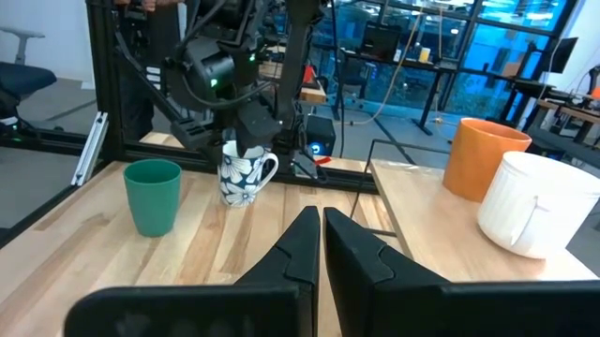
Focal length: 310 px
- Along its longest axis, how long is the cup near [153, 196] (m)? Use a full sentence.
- The longest side of the cup near [153, 196] is approximately 0.119 meters.
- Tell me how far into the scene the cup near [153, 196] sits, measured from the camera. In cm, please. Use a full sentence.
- Relative to the camera, the cup near [153, 196] sits at a depth of 42.2 centimeters.
